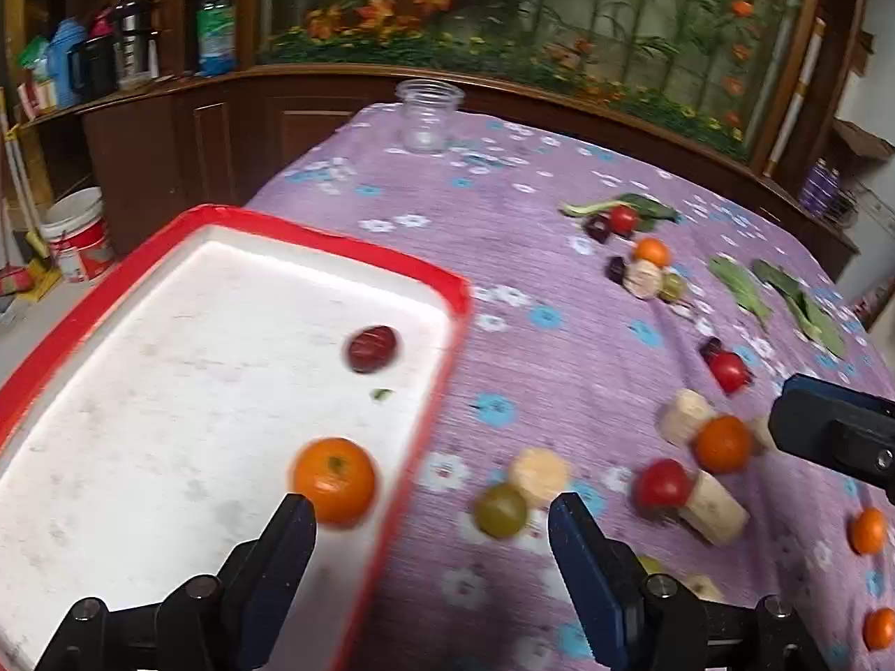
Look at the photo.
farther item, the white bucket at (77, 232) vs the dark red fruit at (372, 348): the white bucket
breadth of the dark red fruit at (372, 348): 3.0 cm
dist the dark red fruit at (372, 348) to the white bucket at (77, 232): 173.9 cm
